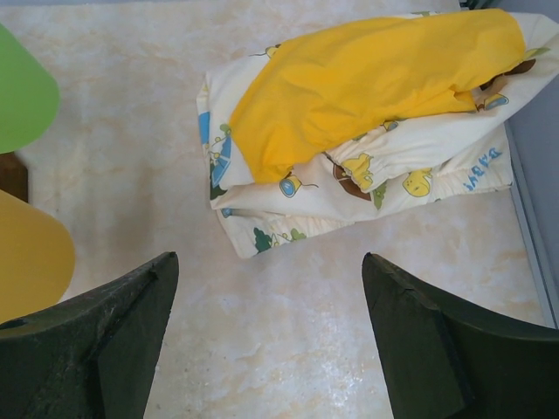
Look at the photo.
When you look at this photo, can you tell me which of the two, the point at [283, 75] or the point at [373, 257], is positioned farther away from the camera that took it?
point at [283, 75]
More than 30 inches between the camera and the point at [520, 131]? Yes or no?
No
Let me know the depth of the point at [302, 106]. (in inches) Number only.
12.1
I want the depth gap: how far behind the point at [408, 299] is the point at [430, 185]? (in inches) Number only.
8.1
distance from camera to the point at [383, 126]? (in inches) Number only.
12.9
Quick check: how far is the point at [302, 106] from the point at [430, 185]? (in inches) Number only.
5.3
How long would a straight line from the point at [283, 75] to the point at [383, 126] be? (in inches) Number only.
4.2
